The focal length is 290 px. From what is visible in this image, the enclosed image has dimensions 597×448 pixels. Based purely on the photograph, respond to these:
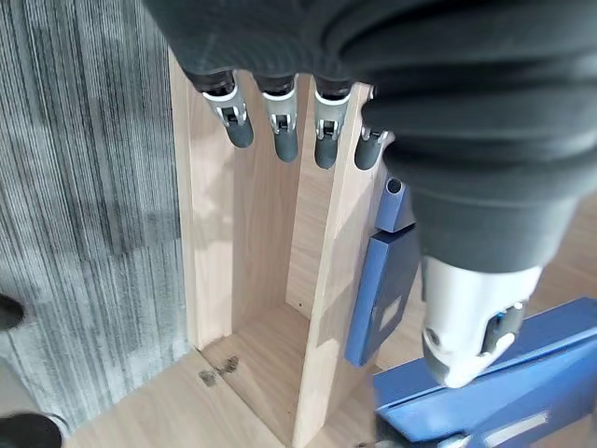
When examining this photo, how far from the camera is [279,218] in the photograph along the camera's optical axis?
2.862 ft

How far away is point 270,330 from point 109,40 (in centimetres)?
76.2

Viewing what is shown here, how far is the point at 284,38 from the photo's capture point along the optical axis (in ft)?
0.204

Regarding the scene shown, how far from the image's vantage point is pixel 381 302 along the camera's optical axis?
567mm

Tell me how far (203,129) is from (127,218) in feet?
0.806

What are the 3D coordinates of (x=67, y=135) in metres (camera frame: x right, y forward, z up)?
(-0.398, 0.495, 0.176)

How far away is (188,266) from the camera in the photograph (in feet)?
2.401

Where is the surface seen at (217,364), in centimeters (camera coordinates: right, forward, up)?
(-23.3, 79.3, -33.6)

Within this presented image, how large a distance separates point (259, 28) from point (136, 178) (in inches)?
25.08

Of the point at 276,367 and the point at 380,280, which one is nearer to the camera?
the point at 380,280

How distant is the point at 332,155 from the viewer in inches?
6.87

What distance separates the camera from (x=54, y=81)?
45.8cm

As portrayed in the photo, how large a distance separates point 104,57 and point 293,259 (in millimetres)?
683

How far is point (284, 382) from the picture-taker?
0.751 meters

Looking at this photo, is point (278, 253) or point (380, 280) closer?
point (380, 280)

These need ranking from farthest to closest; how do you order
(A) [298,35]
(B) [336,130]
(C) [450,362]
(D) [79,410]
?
1. (D) [79,410]
2. (B) [336,130]
3. (C) [450,362]
4. (A) [298,35]

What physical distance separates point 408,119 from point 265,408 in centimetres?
77.5

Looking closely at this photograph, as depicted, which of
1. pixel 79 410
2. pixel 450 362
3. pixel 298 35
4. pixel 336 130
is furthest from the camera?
pixel 79 410

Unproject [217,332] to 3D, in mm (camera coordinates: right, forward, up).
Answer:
(-251, 850, -268)

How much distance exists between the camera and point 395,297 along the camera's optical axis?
0.625m

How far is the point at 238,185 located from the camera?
715 mm

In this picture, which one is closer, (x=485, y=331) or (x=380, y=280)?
(x=485, y=331)

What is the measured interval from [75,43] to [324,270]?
527mm
